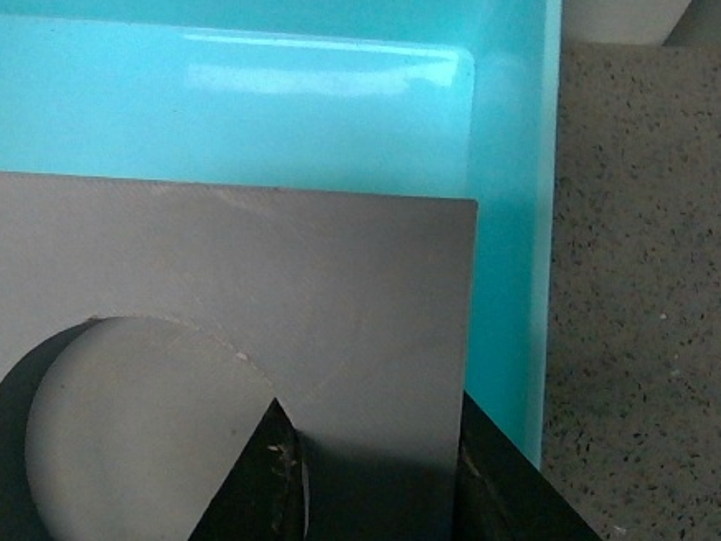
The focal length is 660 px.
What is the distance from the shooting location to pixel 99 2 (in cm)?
28.2

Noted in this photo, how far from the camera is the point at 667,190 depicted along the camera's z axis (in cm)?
27.6

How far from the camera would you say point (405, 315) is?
0.085m

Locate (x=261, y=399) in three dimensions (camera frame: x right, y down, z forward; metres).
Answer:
(-0.015, 0.019, 0.097)

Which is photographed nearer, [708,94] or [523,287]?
[523,287]

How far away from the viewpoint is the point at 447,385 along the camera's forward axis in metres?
0.085

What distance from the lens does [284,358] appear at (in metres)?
0.086

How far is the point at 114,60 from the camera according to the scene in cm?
29.1

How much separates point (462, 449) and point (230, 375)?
0.035 metres

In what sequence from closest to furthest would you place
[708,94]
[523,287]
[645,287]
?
[523,287], [645,287], [708,94]

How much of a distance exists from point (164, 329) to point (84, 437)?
22mm

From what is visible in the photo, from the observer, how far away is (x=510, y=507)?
75mm

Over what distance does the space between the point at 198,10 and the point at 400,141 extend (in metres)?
0.107

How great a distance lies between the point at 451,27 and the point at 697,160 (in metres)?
0.114

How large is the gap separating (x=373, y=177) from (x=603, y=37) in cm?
12.5

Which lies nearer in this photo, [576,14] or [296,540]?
[296,540]

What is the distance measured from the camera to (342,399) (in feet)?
0.281

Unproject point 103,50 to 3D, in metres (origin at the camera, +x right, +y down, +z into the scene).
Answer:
(-0.119, -0.102, 0.293)

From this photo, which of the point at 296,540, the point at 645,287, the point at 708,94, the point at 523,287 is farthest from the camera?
the point at 708,94

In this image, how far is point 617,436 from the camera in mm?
248

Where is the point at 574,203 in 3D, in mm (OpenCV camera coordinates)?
(86, -27, 274)

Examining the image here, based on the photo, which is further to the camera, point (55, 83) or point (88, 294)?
point (55, 83)
